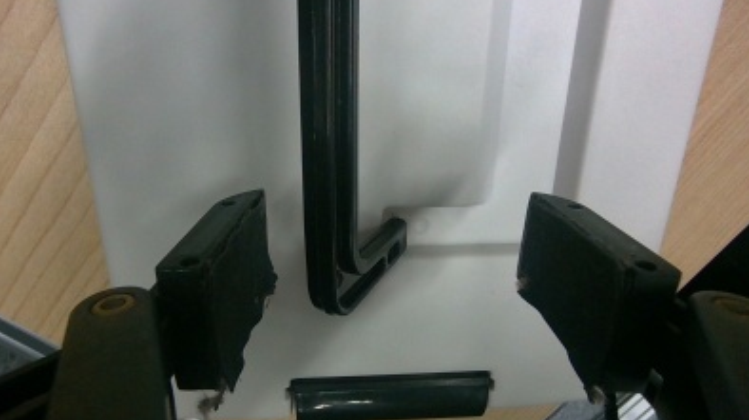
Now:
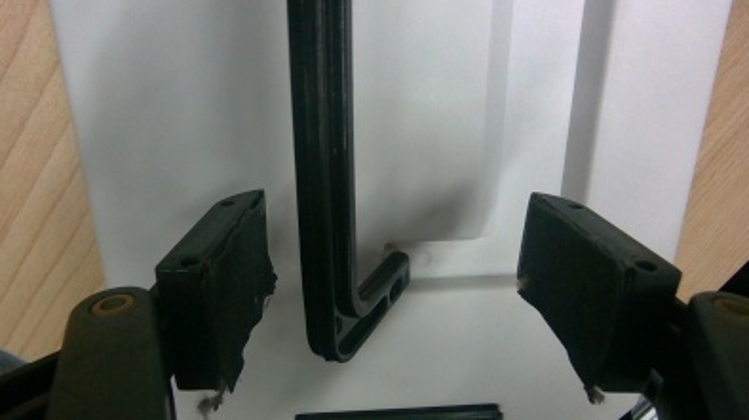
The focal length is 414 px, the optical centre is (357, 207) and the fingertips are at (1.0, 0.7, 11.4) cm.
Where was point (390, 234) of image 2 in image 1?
[389, 202]
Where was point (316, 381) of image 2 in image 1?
[314, 342]
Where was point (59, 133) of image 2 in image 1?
[55, 94]
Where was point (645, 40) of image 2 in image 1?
[640, 33]
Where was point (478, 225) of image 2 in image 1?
[474, 194]
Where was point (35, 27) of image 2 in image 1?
out of view
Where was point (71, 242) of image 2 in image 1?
[66, 205]
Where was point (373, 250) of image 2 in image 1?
[373, 215]
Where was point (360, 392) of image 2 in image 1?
[355, 356]
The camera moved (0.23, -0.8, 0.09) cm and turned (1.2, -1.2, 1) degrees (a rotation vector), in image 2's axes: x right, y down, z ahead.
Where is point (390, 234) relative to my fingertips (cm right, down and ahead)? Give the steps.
In image 1: (389, 202)
Lens distortion: small
Without the rotation = (389, 202) rotated by (-1.2, 1.2, -1) degrees = (398, 210)
Parallax in y = 210 - 234 = -24 px
Pixels from centre = 210 - 207 = 3 px
Depth = (focal length * move down - pixels from centre * move ahead) / parallax = (414 * (-0.8) - 3 * 0.09) / (-24) = (-331.2 - 0.27) / (-24) = -331.47 / (-24) = 13.8 cm
Right of the camera = (x - centre x) * depth / focal length = (390 - 357) * 13.8 / 414 = 1.1 cm
Down from the camera = (y - centre y) * depth / focal length = (234 - 207) * 13.8 / 414 = 0.9 cm
Offset = (right, down, depth) - fingertips = (1.1, 0.9, 13.8) - (1.0, 0.7, 11.4) = (0.1, 0.2, 2.4) cm
Between the fingers? no
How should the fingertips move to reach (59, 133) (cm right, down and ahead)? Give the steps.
In image 1: (55, 94)
Lens distortion: small
Without the rotation = (55, 94) rotated by (-1.2, 1.2, -1) degrees = (68, 110)
Parallax in y = 110 - 133 = -23 px
Pixels from centre = 110 - 207 = -97 px
Depth = (focal length * move down - pixels from centre * move ahead) / parallax = (414 * (-0.8) - (-97) * 0.09) / (-23) = (-331.2 - (-8.73)) / (-23) = -322.47 / (-23) = 14.0 cm
Right of the camera = (x - centre x) * depth / focal length = (59 - 357) * 14.0 / 414 = -10.1 cm
Down from the camera = (y - centre y) * depth / focal length = (133 - 207) * 14.0 / 414 = -2.5 cm
Offset = (right, down, depth) - fingertips = (-10.1, -2.5, 14.0) - (1.0, 0.7, 11.4) = (-11.1, -3.2, 2.6) cm
Between the fingers? no
